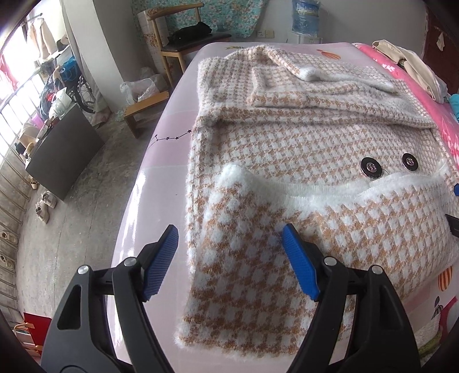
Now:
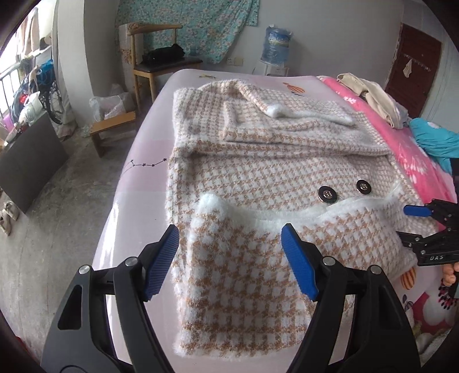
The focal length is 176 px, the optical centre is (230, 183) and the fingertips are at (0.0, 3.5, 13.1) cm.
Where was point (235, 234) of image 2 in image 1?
[259, 212]
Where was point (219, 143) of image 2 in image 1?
[246, 109]
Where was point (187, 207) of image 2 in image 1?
[209, 179]
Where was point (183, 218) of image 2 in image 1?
[204, 192]
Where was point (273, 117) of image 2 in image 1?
[306, 80]
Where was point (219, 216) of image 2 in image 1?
[241, 190]
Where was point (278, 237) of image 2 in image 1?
[310, 217]
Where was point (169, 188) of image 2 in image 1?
[191, 161]
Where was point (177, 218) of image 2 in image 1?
[197, 192]
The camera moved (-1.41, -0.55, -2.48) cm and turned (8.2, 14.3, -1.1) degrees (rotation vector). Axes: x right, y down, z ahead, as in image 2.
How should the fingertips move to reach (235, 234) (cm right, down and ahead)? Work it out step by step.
Same point in image 1: (259, 212)
Lens distortion: small
With the camera's turn undone = (259, 212) rotated by (-8.2, -14.3, 1.1) degrees = (214, 239)
Shift in x = 214 - 235 = -21 px
Pixels from centre = 214 - 230 = -16 px
Depth = (focal length * move right - pixels from centre * move ahead) / shift = (176 * (-1.41) - (-16) * (-2.48)) / (-21) = (-248.16 - 39.68) / (-21) = -287.84 / (-21) = 13.7 cm
Right of the camera = (x - centre x) * depth / focal length = (235 - 230) * 13.7 / 176 = 0.4 cm
Down from the camera = (y - centre y) * depth / focal length = (234 - 183) * 13.7 / 176 = 4.0 cm
Offset = (right, down, depth) - fingertips = (0.4, 4.0, 13.7) - (0.0, 3.5, 13.1) = (0.4, 0.5, 0.6) cm
Between the fingers? yes
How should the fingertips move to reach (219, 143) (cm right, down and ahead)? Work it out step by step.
Same point in image 1: (246, 109)
Lens distortion: too large to triangulate
Estimated depth: about 22.1 cm
Right of the camera = (x - centre x) * depth / focal length = (219 - 230) * 22.1 / 176 = -1.4 cm
Down from the camera = (y - centre y) * depth / focal length = (143 - 183) * 22.1 / 176 = -5.0 cm
Offset = (right, down, depth) - fingertips = (-1.4, -5.0, 22.1) - (0.0, 3.5, 13.1) = (-1.4, -8.5, 9.0) cm
Between the fingers? no
